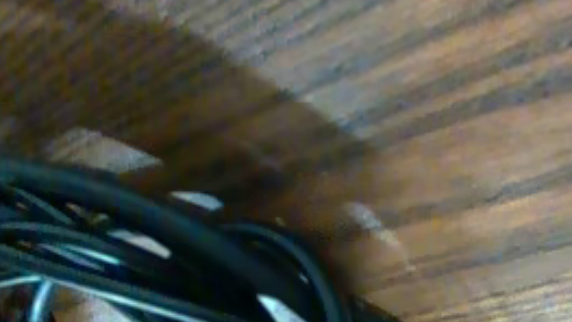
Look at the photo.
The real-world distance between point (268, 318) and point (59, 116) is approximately 5 cm.
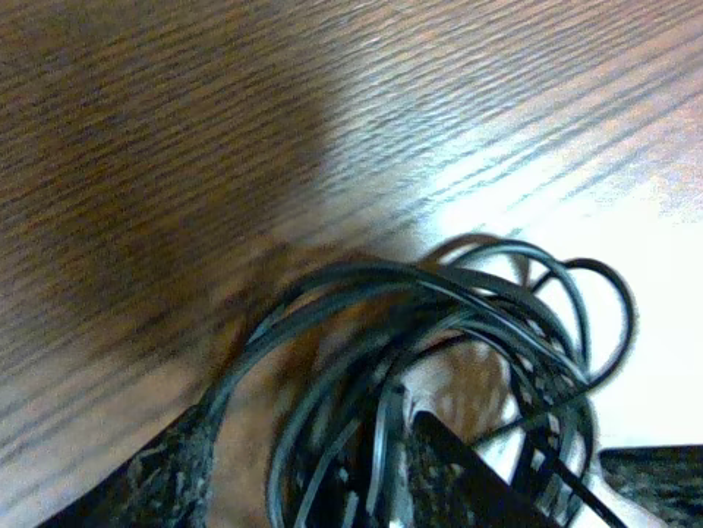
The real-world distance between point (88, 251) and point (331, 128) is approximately 6 cm.
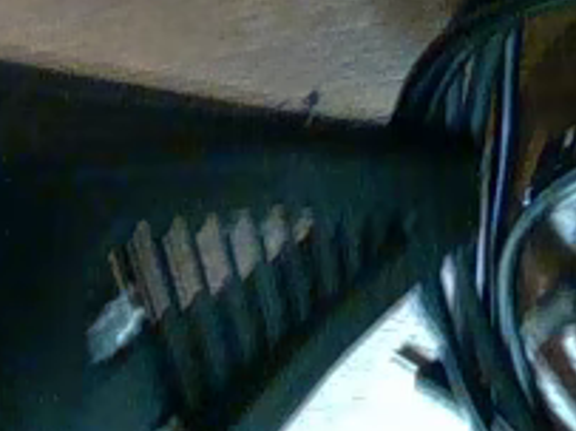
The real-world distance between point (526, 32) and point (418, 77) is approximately 2 cm.
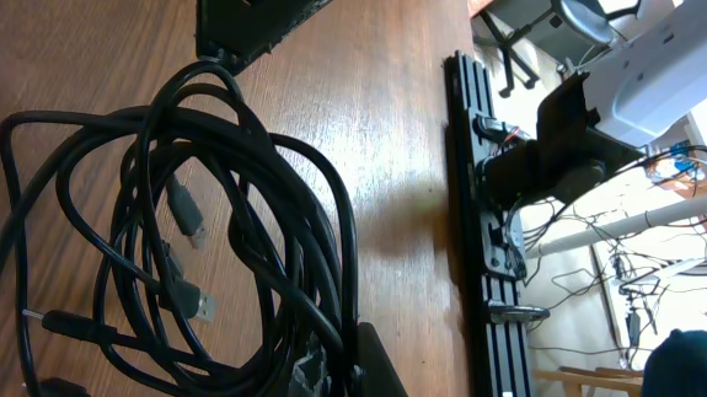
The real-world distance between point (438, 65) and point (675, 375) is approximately 95 cm.
